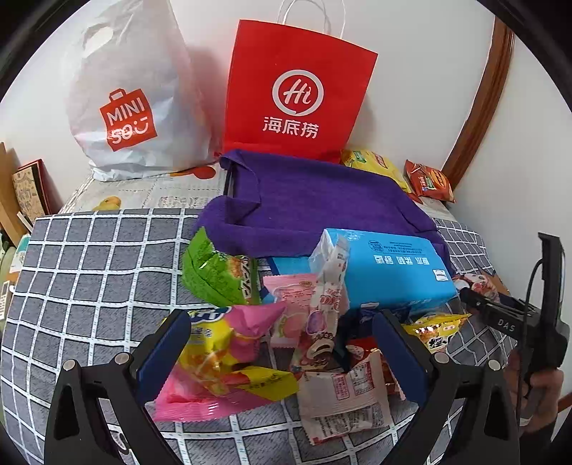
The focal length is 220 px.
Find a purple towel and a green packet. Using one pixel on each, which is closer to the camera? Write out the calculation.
Purple towel: pixel (282, 202), depth ~ 31.8 cm
Green packet: pixel (223, 280), depth ~ 16.8 cm
Depths: 16.8 < 31.8
Closer to the camera: green packet
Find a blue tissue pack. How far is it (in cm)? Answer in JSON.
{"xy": [400, 273], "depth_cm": 18.5}
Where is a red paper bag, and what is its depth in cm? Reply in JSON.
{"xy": [299, 84], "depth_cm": 27.9}
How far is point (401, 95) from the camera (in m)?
0.383
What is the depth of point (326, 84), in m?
0.280
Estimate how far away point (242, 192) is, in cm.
30.7
